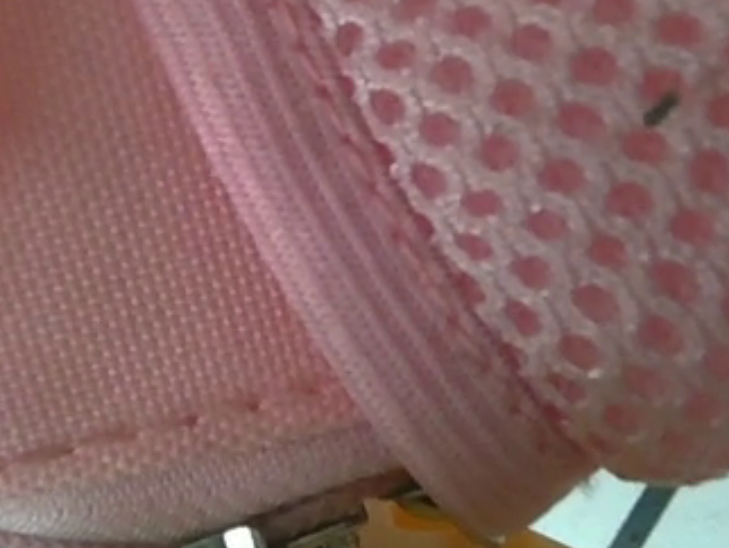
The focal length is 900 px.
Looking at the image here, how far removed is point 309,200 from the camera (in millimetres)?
59

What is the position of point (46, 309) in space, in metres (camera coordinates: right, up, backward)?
(-0.022, -0.002, -0.061)

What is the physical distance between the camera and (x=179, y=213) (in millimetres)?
61

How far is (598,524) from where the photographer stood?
0.140 metres

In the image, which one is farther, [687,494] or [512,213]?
[687,494]

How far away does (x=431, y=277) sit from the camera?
0.061m

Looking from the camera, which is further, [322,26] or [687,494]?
[687,494]

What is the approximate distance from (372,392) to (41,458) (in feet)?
0.076

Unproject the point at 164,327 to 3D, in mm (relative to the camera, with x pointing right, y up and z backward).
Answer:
(-14, -4, -62)

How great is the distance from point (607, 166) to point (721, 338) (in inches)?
0.56

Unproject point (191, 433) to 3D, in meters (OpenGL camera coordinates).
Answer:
(-0.012, -0.011, -0.062)

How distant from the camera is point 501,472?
6.6cm

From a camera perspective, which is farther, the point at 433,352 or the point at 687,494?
the point at 687,494

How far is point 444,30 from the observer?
5.8 cm

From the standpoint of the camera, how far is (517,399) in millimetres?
64

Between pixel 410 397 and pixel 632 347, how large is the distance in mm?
15

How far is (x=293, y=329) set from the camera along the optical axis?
63 millimetres

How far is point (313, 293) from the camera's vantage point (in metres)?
0.060
